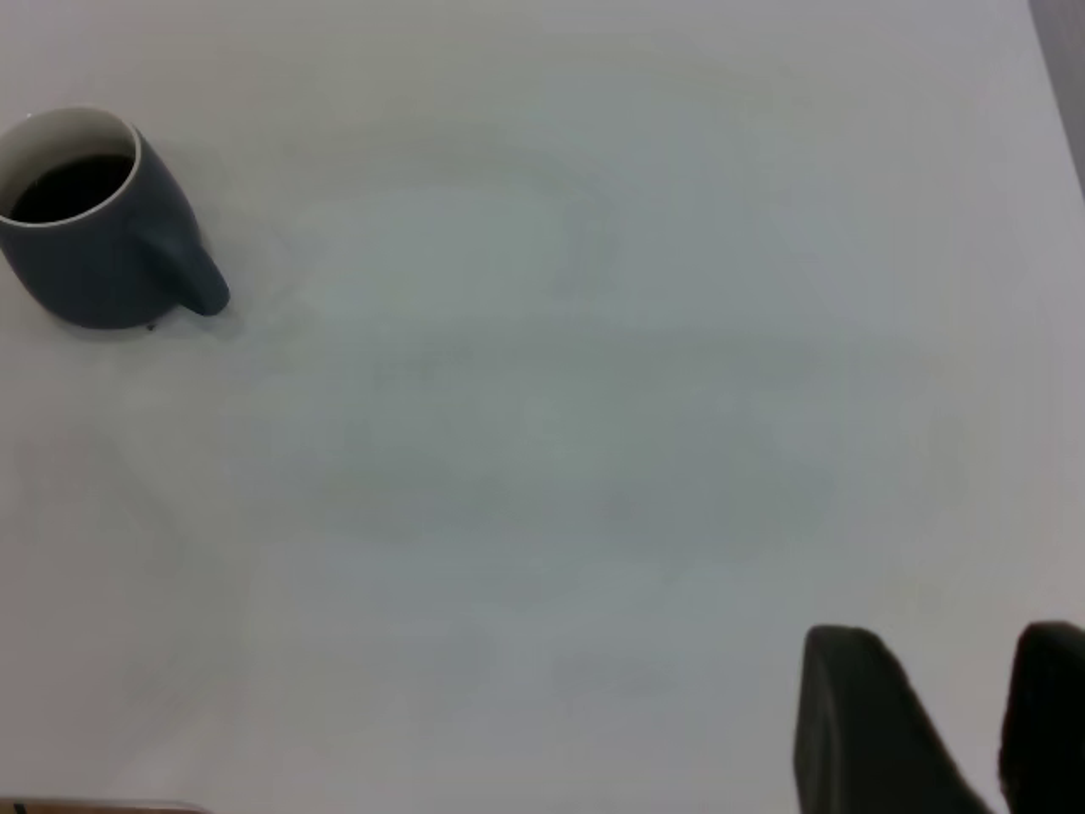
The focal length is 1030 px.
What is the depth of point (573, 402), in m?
0.523
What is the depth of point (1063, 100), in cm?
63.3
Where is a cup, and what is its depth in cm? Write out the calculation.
Position in the image: (95, 238)
Endpoints: (43, 114), (140, 325)
Span in the image = √((140 − 43)² + (325 − 114)²) = 232 px
Actual span ≈ 11.2 cm
Distance from the camera = focal length × actual span / span in the image = 1030 × 11.2 / 232 = 49.7 cm
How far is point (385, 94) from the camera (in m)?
0.620
